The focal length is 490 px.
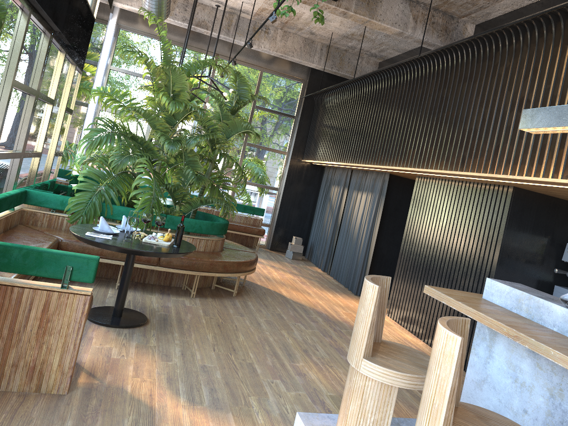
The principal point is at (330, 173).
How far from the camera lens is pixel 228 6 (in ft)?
29.9

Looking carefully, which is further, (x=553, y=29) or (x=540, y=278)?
(x=540, y=278)

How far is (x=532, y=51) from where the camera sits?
181 inches

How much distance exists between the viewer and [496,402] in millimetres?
3232

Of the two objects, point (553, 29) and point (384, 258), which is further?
point (384, 258)

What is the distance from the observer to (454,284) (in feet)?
18.7

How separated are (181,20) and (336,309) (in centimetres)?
602

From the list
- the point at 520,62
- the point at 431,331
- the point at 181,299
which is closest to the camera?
the point at 520,62

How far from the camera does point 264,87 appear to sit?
10.6 metres

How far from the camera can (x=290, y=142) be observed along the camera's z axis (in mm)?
10801

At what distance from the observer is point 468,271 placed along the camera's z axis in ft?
18.1

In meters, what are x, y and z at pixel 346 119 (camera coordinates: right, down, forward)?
(0.28, -0.96, 8.75)

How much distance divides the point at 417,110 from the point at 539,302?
3.69m

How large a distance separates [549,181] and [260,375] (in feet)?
9.19

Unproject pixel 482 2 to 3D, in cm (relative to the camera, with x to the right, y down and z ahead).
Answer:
(202, -228, 656)

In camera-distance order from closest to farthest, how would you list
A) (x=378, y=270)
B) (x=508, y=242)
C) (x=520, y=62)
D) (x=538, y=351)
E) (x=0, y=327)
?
(x=538, y=351), (x=0, y=327), (x=520, y=62), (x=508, y=242), (x=378, y=270)

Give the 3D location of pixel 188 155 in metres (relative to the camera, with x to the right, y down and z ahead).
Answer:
(-1.85, -0.24, 6.39)

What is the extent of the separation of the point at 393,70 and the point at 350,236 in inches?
121

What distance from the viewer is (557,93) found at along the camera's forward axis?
13.9 feet

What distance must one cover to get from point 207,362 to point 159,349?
414 mm

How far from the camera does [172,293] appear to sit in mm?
5699

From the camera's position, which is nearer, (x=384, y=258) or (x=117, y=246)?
(x=117, y=246)

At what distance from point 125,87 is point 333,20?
4.34 metres
